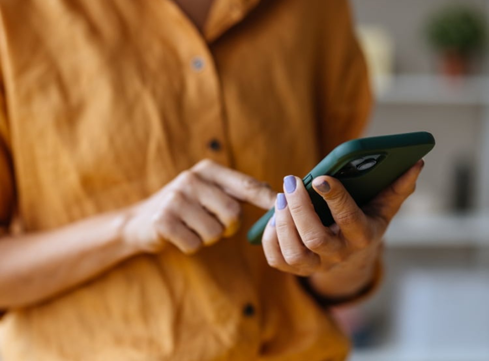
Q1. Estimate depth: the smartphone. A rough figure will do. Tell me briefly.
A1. Looking through the camera, the smartphone is about 67 cm away.

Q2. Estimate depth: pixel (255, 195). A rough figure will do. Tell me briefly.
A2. Looking through the camera, pixel (255, 195) is about 74 cm away.

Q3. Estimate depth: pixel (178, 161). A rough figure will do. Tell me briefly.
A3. Looking through the camera, pixel (178, 161) is about 80 cm away.

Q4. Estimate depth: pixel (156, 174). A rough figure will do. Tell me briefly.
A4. Looking through the camera, pixel (156, 174) is about 80 cm away.

